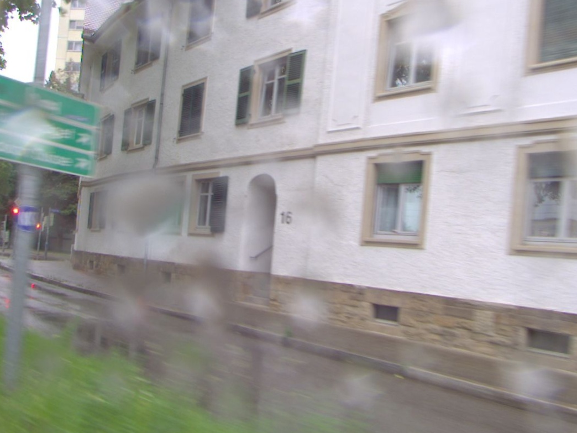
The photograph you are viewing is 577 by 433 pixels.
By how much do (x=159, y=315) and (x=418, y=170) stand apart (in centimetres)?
607

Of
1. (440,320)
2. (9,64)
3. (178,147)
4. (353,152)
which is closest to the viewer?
(9,64)

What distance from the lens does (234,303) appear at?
14.4 meters

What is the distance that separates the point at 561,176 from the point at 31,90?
823cm

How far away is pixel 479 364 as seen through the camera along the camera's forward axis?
8072mm

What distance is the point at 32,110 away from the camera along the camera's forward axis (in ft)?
13.7

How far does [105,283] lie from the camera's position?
17.5 m

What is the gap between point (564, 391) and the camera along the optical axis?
6813 millimetres

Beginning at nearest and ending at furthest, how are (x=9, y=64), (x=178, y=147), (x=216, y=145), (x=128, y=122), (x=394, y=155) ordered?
(x=9, y=64), (x=394, y=155), (x=216, y=145), (x=178, y=147), (x=128, y=122)

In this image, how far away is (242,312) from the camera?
12.1 m

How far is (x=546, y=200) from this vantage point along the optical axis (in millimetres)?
9776

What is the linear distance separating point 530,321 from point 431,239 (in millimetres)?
2328

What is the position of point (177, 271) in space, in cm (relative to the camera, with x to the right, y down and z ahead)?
(-350, 166, 1693)

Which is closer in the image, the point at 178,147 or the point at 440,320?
the point at 440,320

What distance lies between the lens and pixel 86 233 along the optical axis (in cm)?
2426

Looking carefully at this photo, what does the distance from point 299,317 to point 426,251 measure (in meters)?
3.19

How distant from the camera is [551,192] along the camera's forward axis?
974 cm

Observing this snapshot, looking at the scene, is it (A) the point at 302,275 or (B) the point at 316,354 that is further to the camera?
(A) the point at 302,275

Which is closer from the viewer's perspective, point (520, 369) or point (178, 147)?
point (520, 369)

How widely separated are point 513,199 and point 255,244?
736 cm

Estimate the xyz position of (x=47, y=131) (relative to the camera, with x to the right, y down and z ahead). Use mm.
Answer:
(-1928, -653, 4353)

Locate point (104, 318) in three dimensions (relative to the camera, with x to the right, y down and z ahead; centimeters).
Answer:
(-344, 184, 996)

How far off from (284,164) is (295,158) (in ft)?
1.34
